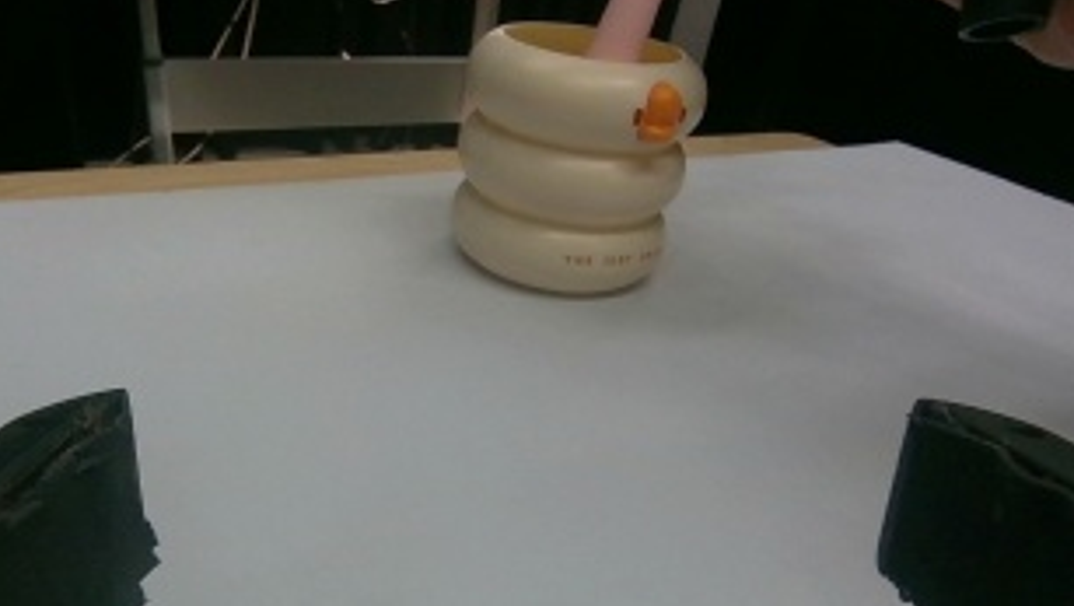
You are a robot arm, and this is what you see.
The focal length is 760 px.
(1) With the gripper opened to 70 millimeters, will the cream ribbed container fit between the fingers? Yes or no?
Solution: No.
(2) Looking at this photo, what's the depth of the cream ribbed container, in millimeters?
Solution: Somewhere near 296 millimeters.
